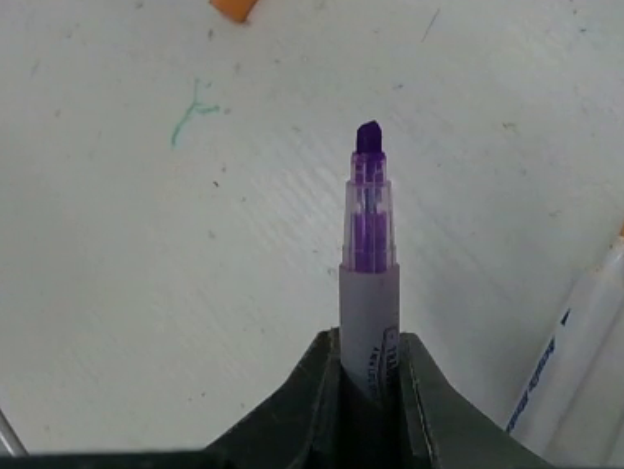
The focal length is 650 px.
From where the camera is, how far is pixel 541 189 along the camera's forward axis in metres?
0.18

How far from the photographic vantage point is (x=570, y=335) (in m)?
0.18

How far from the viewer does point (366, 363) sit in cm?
11.3

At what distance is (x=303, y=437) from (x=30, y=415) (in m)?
0.22

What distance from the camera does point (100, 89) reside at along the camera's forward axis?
0.855 feet

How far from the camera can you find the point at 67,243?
265mm

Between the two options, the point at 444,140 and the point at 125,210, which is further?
the point at 125,210

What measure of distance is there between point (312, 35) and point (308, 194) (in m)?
0.05

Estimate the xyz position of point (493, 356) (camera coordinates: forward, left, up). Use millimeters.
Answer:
(186, -54, -36)

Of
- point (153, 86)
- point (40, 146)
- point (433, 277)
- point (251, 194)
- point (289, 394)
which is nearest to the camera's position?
point (289, 394)

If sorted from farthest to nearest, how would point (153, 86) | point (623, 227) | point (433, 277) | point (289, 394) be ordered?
point (153, 86) > point (433, 277) > point (623, 227) > point (289, 394)

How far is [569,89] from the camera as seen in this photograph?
179 millimetres

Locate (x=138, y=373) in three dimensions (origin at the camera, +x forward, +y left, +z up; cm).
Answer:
(24.7, 6.4, -5.2)

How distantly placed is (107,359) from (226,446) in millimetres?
185

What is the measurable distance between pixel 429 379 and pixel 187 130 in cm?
16.1

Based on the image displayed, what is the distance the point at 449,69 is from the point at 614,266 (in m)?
0.08

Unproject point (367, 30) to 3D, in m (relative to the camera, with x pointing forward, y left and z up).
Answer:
(0.209, -0.018, 0.066)

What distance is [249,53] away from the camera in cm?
23.0

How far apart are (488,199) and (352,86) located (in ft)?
0.19

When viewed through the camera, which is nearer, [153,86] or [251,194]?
[251,194]

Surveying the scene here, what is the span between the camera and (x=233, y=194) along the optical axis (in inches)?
9.07

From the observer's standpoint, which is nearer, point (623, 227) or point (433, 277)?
point (623, 227)

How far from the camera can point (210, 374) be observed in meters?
0.23
